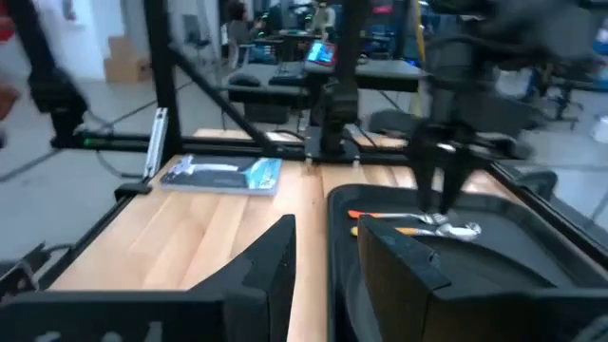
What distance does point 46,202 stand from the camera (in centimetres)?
188.7

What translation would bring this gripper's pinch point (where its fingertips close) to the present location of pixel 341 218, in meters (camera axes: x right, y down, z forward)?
(0.056, 0.058, 0.406)

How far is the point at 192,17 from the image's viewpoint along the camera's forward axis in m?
4.873

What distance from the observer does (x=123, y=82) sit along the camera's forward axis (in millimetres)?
4519

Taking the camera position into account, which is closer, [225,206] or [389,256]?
[389,256]

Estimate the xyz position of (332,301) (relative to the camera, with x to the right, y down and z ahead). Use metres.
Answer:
(0.034, 0.143, 0.339)

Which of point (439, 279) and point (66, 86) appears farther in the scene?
point (66, 86)

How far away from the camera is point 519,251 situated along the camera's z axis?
1.512ft

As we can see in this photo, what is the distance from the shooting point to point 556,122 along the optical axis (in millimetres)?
3832

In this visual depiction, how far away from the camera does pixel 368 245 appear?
9.7 centimetres

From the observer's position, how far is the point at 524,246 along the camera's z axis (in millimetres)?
474

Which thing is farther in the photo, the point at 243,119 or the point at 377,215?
the point at 243,119

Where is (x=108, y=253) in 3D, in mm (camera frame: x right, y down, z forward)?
(-260, 109, 411)

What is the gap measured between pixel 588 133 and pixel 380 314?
16.038ft

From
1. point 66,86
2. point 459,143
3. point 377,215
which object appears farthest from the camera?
point 66,86

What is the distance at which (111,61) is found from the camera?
14.111 feet

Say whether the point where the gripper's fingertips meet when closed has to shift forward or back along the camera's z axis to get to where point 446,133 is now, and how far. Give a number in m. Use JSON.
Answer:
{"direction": "forward", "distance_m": 0.215}

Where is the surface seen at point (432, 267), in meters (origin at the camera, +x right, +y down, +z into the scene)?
(0.029, 0.021, 0.068)

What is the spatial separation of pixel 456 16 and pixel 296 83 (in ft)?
2.865

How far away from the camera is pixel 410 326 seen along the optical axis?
0.228ft

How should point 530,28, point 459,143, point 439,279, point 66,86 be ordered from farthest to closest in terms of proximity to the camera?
point 66,86 > point 459,143 > point 530,28 > point 439,279

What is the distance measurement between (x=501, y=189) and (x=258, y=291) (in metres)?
0.714

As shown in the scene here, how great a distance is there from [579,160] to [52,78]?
3.923 m

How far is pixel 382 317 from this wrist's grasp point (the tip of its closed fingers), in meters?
0.034

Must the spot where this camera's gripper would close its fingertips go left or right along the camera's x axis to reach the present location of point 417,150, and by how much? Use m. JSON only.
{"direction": "right", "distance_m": 0.111}

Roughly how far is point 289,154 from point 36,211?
191.3cm

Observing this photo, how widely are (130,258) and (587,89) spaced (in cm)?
558.1
